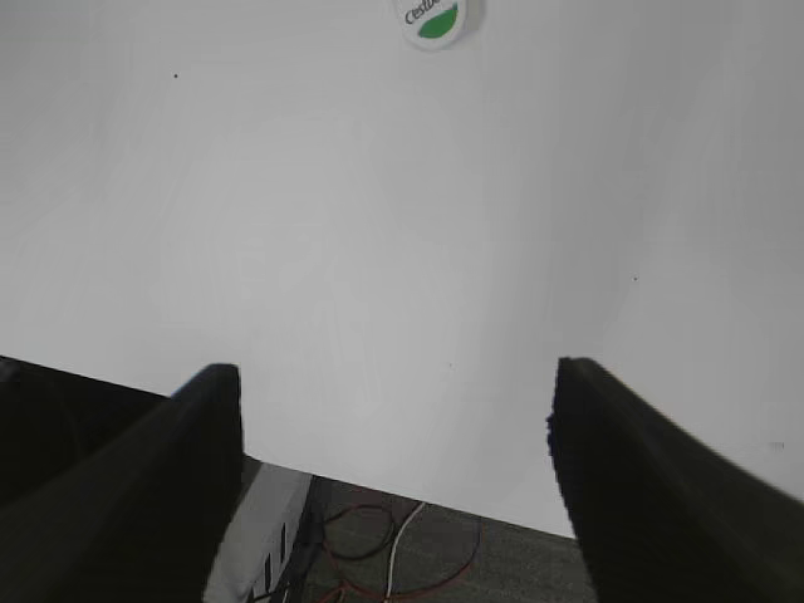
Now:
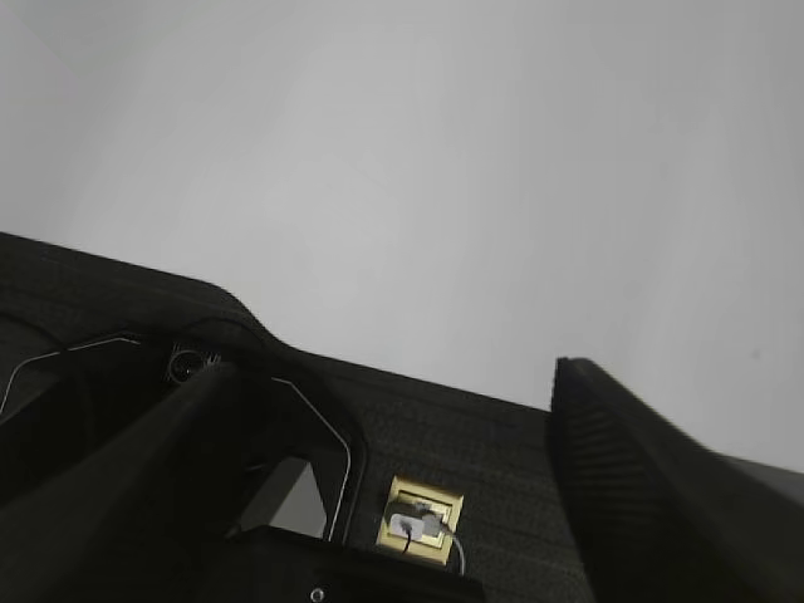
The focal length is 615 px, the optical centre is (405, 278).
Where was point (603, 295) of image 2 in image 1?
hidden
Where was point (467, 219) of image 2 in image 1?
[434, 338]
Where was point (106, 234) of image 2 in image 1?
[55, 343]
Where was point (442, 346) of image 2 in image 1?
[404, 460]
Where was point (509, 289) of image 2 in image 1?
[475, 410]
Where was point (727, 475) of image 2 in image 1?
on the gripper
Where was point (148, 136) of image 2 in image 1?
[84, 240]
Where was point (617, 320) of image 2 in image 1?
hidden
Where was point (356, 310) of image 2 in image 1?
[317, 425]
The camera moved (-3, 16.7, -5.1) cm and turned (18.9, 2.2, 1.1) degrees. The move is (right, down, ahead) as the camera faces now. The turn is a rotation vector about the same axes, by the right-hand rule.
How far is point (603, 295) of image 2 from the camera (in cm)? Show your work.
In image 1: hidden, so can't triangulate
Depth: about 34.0 cm
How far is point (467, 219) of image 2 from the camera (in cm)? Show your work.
In image 1: (434, 338)
Lens distortion: small
With the camera's turn undone = (434, 338) rotated by (-18.9, -2.2, -1.1) degrees = (415, 557)
Parallax in y = 557 - 219 = 338 px
Pixels from centre = 557 - 278 = 279 px
Depth = (focal length * move down - pixels from centre * move ahead) / parallax = (615 * 16.7 - 279 * (-5.1)) / 338 = (10270.5 - (-1422.9)) / 338 = 11693.4 / 338 = 34.6 cm
